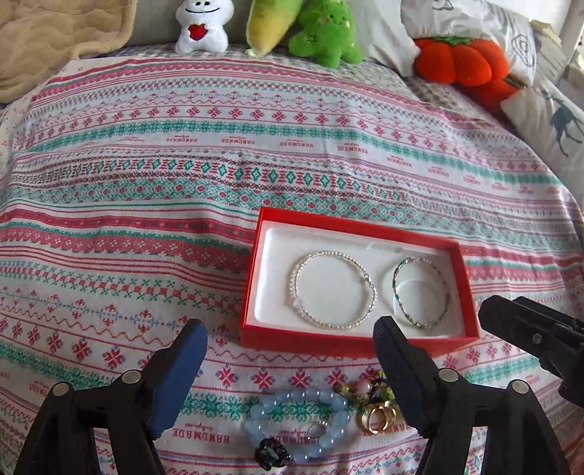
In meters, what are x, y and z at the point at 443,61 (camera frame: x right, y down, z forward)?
(0.420, -0.513, 0.522)

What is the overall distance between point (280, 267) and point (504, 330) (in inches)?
6.05

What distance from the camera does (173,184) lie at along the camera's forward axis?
23.8 centimetres

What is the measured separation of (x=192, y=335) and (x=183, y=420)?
11.0 centimetres

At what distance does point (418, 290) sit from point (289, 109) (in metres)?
0.28

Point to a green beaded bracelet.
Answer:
(419, 290)

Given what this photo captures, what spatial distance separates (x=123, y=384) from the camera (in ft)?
0.21

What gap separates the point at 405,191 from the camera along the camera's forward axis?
305 millimetres

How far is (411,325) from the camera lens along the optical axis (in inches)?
7.37

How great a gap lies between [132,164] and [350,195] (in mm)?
238

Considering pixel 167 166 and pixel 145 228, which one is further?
pixel 167 166

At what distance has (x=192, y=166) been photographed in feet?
0.83

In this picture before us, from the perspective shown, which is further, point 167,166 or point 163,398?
point 167,166

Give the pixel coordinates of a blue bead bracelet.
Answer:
(299,420)

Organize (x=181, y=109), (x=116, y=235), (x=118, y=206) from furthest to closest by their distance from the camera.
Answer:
(x=181, y=109) → (x=118, y=206) → (x=116, y=235)

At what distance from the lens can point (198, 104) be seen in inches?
12.37

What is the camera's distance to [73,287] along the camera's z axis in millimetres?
167

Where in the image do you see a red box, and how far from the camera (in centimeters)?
[360, 344], 16.1 centimeters

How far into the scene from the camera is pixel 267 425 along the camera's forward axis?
0.16 meters

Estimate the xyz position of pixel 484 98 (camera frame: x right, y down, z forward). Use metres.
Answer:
(0.576, -0.441, 0.554)

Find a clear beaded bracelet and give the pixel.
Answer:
[334, 288]
